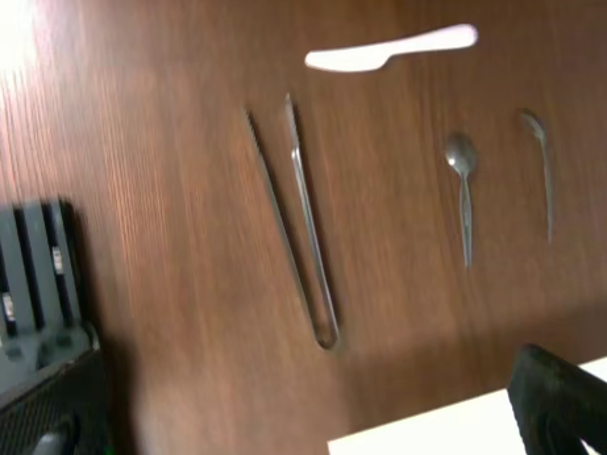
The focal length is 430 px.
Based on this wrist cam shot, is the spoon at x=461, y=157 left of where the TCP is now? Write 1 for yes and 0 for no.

0

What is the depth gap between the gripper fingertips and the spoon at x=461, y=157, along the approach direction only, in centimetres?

33.2 cm.

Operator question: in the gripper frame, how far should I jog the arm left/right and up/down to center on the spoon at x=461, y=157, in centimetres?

Right by 14.6 cm, then down by 5.7 cm.

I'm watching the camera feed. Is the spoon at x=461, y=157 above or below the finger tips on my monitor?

Above.

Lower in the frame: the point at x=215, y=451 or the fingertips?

The point at x=215, y=451.

